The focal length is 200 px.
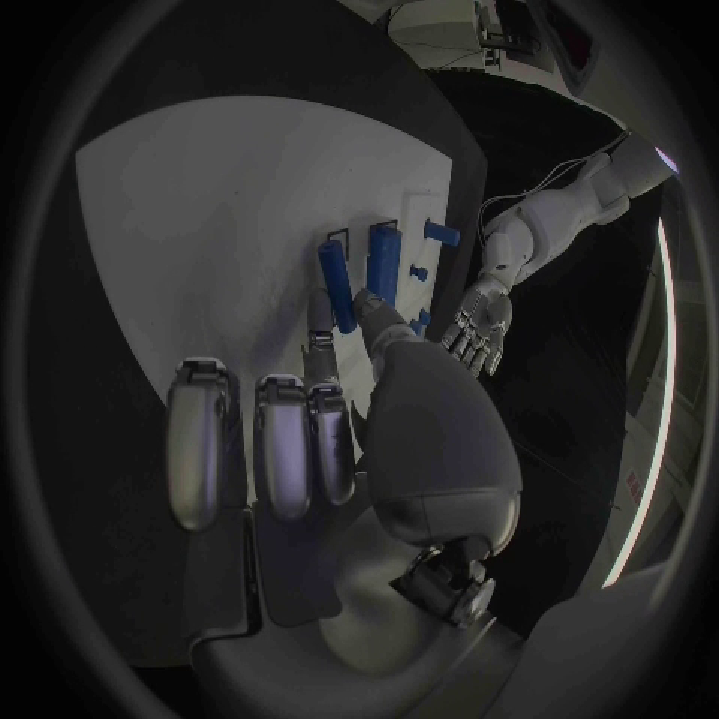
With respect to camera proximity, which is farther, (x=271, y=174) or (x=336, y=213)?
(x=336, y=213)

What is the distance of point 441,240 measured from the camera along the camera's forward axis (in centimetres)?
21.7

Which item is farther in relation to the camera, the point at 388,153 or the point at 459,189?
the point at 459,189

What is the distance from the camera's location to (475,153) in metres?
0.320

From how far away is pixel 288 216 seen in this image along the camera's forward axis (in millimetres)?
103

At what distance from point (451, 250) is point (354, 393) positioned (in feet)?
1.063

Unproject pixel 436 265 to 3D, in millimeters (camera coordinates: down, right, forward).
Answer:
(-128, 143, 319)

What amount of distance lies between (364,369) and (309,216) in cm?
14.8

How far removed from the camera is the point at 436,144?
191mm

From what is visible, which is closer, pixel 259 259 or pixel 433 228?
pixel 259 259

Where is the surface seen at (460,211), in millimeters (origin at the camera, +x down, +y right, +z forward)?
(-242, 220, 342)

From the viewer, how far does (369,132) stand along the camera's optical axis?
0.386ft

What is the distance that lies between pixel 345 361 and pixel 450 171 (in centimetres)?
28.7

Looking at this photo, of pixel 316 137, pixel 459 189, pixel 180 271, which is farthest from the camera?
pixel 459 189

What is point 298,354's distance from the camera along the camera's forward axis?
6.03 inches

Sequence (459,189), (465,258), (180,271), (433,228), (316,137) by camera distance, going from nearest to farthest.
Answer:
(180,271)
(316,137)
(433,228)
(459,189)
(465,258)

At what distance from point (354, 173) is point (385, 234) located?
0.044 metres

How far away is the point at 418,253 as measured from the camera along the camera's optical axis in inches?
9.26

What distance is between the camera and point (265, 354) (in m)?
0.129

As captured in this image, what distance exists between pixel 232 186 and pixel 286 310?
0.233 feet

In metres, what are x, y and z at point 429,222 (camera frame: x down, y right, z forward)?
(-0.135, 0.093, 0.220)

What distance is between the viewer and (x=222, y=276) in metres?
0.088

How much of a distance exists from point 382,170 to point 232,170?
0.408 feet
